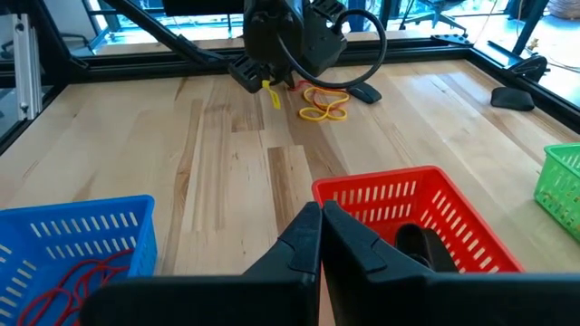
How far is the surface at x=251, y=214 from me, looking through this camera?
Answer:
Roughly 284 mm.
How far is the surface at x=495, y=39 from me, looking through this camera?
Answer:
Roughly 3009 mm.
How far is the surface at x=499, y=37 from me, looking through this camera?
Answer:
Roughly 3027 mm.
